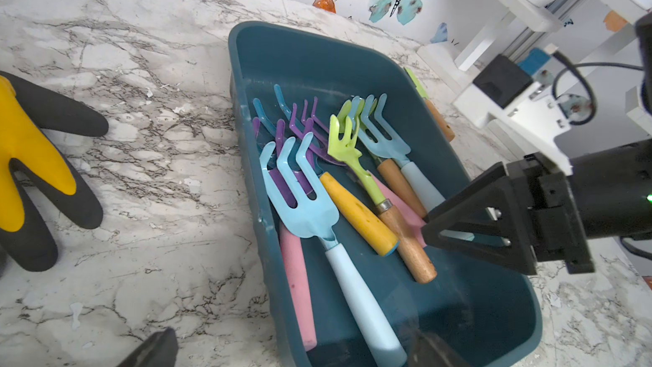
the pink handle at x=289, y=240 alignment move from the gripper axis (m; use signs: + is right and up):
[-0.002, -0.064]
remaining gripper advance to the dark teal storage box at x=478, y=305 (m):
0.142
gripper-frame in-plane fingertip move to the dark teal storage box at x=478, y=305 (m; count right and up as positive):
[+0.191, -0.146]
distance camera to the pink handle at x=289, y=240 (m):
0.244
